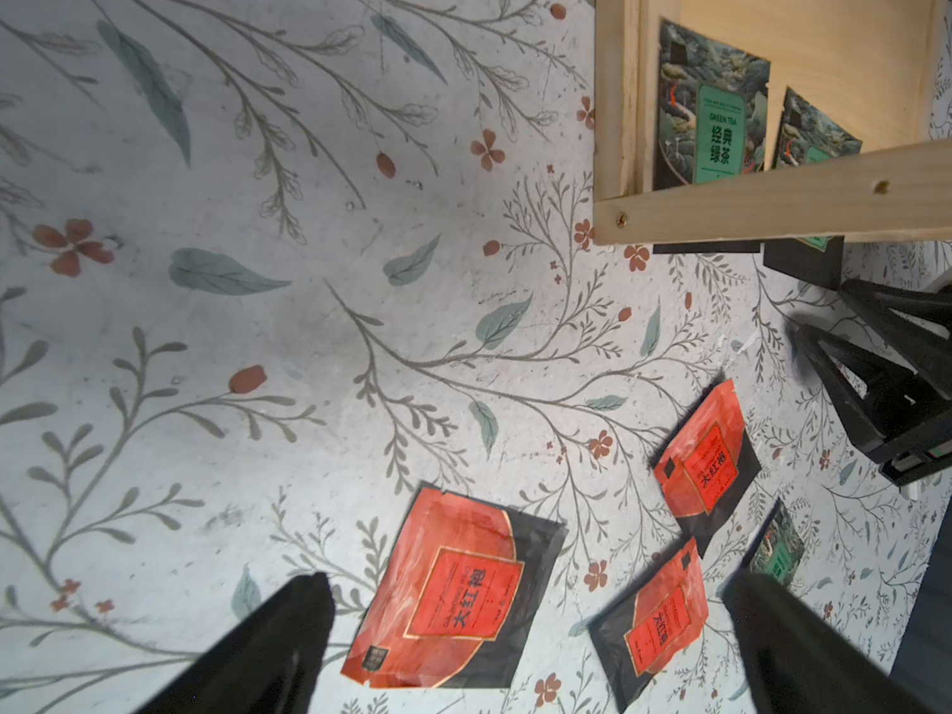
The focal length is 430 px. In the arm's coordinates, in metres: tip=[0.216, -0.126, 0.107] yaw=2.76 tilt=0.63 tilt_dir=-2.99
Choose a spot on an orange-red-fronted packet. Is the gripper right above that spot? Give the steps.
Orange-red-fronted packet: pixel (444, 629)
Spot straight below the gripper: (403, 451)
Gap right in the image ≈ 0.015 m
Gap up in the image ≈ -0.082 m
Image right, in the arm's axes = (cos(yaw), sin(yaw)) = (cos(2.76), sin(2.76)) = (-0.928, 0.372)
Image up, in the arm's axes = (-sin(yaw), cos(yaw)) = (-0.372, -0.928)
Move = gap right × image right + gap up × image up = 0.015 × (-0.928, 0.372) + (-0.082) × (-0.372, -0.928) = (0.017, 0.082) m
Goal = tip + move = (0.216, -0.126) + (0.017, 0.082) = (0.233, -0.044) m
Length of the move = √(0.017² + 0.082²) = 0.084 m
Lined up (within 0.02 m)? 0.084 ≥ 0.02, so no
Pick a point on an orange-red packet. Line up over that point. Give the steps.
Orange-red packet: pixel (651, 624)
Spot straight below the gripper: (403, 451)
Gap right in the image ≈ 0.146 m
Gap up in the image ≈ -0.134 m
Image right, in the arm's axes = (cos(yaw), sin(yaw)) = (cos(2.76), sin(2.76)) = (-0.928, 0.372)
Image up, in the arm's axes = (-sin(yaw), cos(yaw)) = (-0.372, -0.928)
Move = gap right × image right + gap up × image up = 0.146 × (-0.928, 0.372) + (-0.134) × (-0.372, -0.928) = (-0.086, 0.179) m
Goal = tip + move = (0.216, -0.126) + (-0.086, 0.179) = (0.130, 0.053) m
Length of the move = √((-0.086)² + 0.179²) = 0.199 m
Already lined up (within 0.02 m)? 0.199 ≥ 0.02, so no
